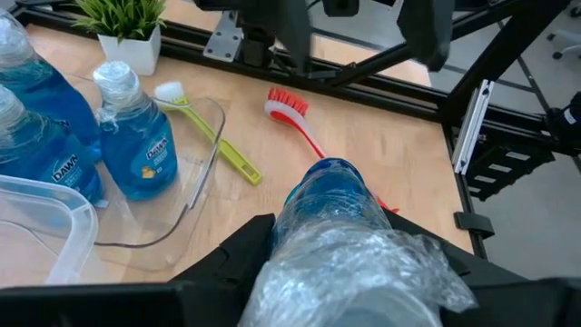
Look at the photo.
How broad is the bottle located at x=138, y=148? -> Approximately 62 millimeters.
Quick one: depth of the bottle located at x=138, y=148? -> I'd say 274 millimeters.
